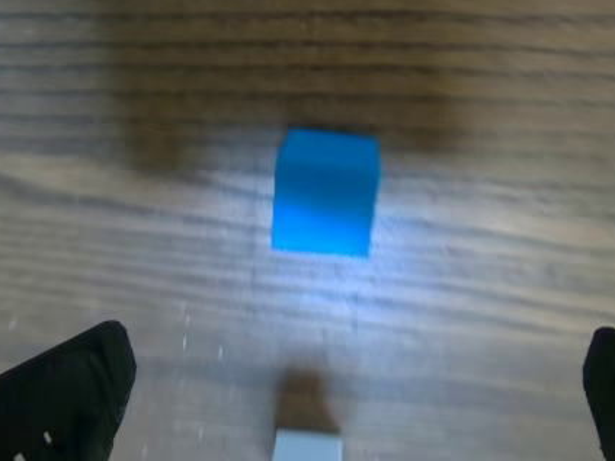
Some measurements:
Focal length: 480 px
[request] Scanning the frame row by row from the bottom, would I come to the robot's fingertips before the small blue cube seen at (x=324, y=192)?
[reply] yes
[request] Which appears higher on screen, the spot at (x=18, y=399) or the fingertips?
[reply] the fingertips
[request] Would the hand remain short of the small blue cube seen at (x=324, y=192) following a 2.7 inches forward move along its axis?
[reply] no
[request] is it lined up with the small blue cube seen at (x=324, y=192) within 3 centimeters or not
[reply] yes
